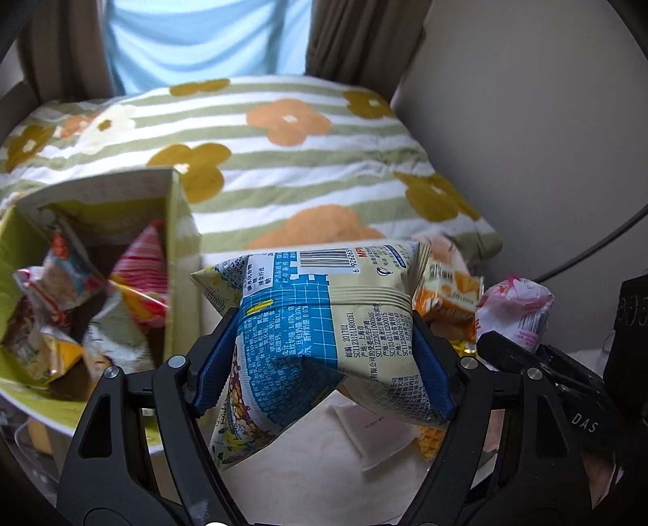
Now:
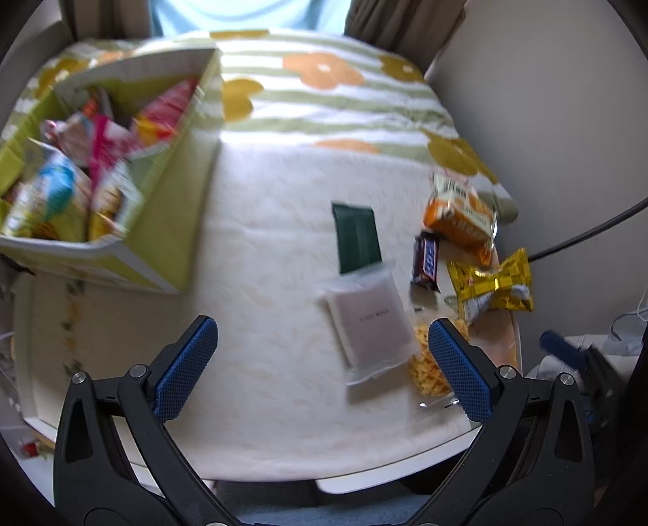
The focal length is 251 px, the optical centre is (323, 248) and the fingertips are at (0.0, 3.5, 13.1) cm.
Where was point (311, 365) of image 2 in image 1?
[330, 460]
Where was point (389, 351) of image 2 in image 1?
[393, 442]
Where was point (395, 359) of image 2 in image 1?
[400, 444]
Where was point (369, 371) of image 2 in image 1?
[380, 457]
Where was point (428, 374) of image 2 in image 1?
[428, 447]
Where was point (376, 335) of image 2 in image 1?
[381, 434]
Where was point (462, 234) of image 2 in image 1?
[451, 318]
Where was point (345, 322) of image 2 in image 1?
[353, 429]
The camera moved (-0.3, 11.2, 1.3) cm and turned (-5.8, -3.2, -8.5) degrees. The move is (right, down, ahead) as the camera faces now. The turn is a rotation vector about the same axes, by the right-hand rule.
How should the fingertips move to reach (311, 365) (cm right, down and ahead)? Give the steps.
Match in image 1: (330, 460)
Lens distortion: too large to triangulate
Depth by eye ≈ 23.0 cm
Right of the camera ≈ -1.2 cm
Down from the camera ≈ 11.7 cm
From the fingertips = (right, down, depth) - fingertips = (-1.2, 11.7, 23.0) - (0.0, 3.5, 13.1) = (-1.2, 8.2, 9.9) cm
Is that point where the fingertips would close? no
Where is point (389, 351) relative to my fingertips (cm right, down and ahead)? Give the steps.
Match in image 1: (393, 442)
Lens distortion: too large to triangulate
Depth by eye ≈ 22.4 cm
Right of the camera ≈ 6.4 cm
Down from the camera ≈ 10.1 cm
From the fingertips = (right, down, depth) - fingertips = (6.4, 10.1, 22.4) - (0.0, 3.5, 13.1) = (6.4, 6.6, 9.3) cm
Is that point where the fingertips would close? no
